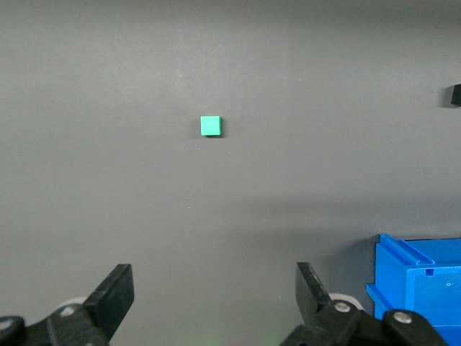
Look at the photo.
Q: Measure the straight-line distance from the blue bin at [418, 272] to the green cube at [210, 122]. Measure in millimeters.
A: That's roughly 449 millimeters.
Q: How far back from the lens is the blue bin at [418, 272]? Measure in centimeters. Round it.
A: The depth is 46 centimeters.
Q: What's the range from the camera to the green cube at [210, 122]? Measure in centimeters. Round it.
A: It's about 54 centimeters away.
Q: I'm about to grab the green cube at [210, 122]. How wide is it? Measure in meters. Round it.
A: It measures about 0.04 meters.
